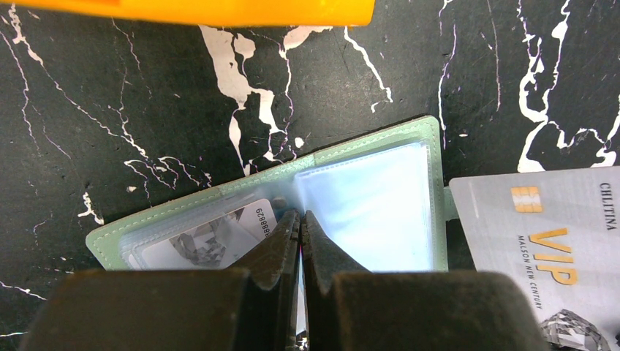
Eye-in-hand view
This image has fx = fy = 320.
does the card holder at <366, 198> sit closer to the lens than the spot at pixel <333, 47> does no
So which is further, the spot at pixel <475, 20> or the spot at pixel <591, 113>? spot at pixel <591, 113>
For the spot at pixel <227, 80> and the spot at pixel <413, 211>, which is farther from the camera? spot at pixel <413, 211>
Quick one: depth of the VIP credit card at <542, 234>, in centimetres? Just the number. 11.6
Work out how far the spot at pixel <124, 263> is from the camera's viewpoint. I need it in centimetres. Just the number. 13.9
